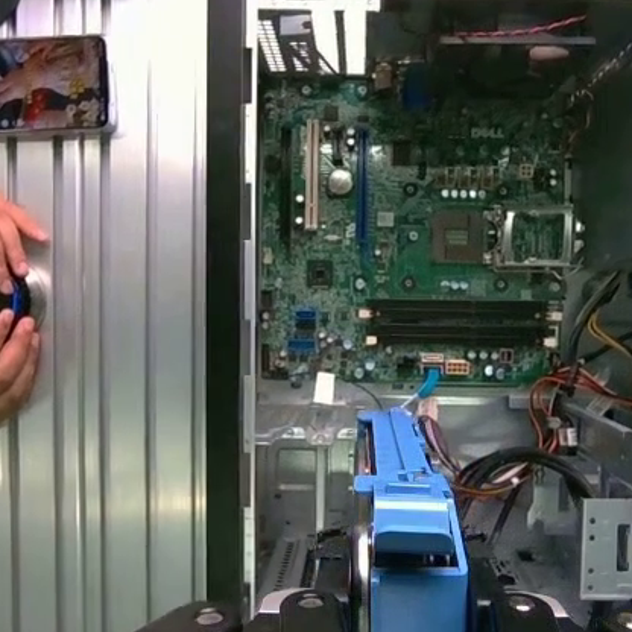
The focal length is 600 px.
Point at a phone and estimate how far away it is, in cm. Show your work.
Pixel: (11, 85)
Opposite edges: (13, 39), (16, 131)
Span in pixels = √((16 - 13)² + (131 - 39)²) = 92 px
Real span ≈ 7.6 cm
Depth = focal length · real span / span in pixels = 600 · 7.6 / 92 = 49.6 cm
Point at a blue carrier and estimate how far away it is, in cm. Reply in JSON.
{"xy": [410, 549], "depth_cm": 13.6}
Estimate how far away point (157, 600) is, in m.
0.517
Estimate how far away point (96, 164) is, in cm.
50.4
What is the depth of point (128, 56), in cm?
50.1
